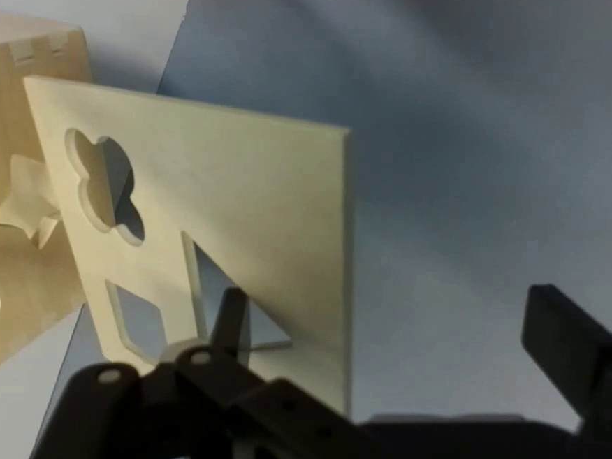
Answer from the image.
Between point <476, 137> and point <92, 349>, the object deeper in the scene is point <92, 349>.
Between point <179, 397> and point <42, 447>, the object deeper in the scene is point <179, 397>.
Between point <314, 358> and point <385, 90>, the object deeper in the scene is point <385, 90>.
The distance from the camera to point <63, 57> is 0.224 m.
